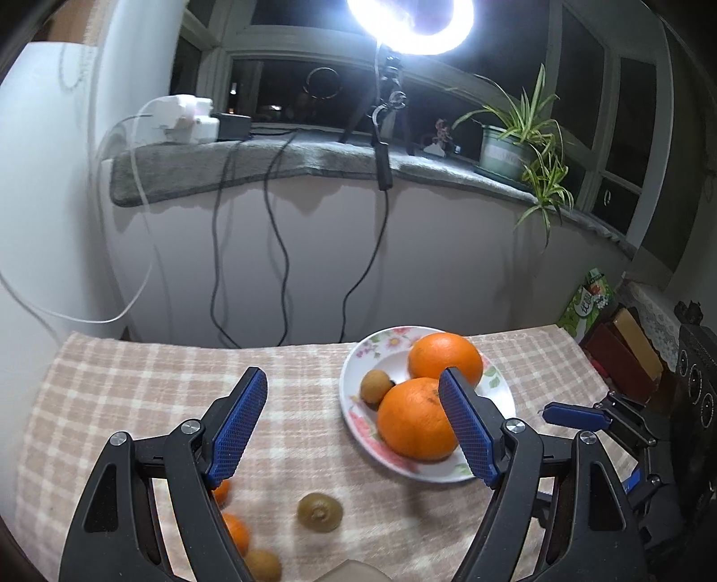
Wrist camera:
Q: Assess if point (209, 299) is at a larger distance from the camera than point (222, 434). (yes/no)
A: Yes
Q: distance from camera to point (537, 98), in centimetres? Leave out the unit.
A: 36.7
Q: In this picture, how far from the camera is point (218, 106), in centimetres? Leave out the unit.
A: 77.7
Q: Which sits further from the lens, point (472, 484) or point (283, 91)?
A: point (283, 91)
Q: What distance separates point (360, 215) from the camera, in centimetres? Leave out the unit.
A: 40.9
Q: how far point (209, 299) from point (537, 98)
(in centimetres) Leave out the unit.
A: 77.7
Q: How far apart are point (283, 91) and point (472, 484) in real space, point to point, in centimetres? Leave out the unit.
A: 127.1
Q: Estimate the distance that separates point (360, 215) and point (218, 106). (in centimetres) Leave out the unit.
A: 88.5
